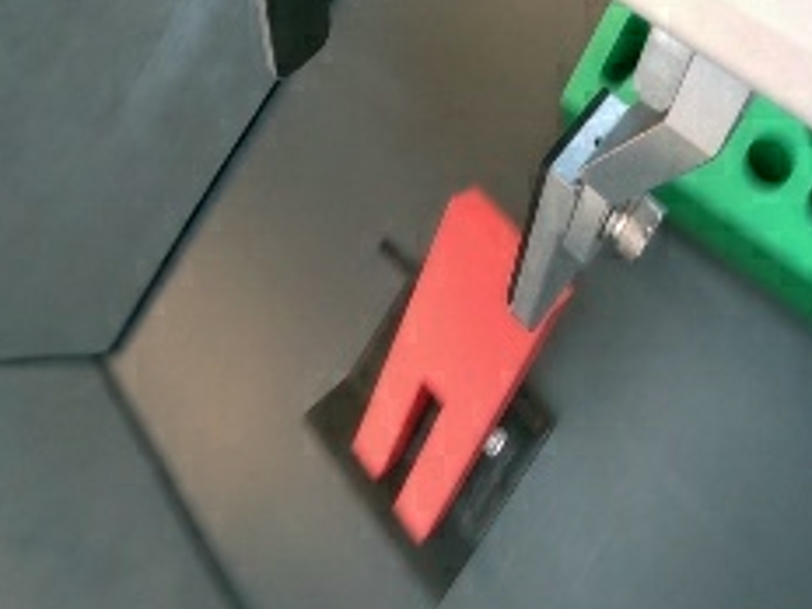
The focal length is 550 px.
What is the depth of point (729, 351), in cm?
31.4
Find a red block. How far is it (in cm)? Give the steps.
Position in the image: (460, 344)
Endpoints: (396, 338), (510, 400)
Size in the image = √((510 − 396)² + (400 − 338)²) = 130 px
Real size ≈ 6.9 cm
Distance = focal length × real size / size in the image = 550 × 6.9 / 130 = 29.2 cm
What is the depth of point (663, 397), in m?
0.322
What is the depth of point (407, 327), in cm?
30.2
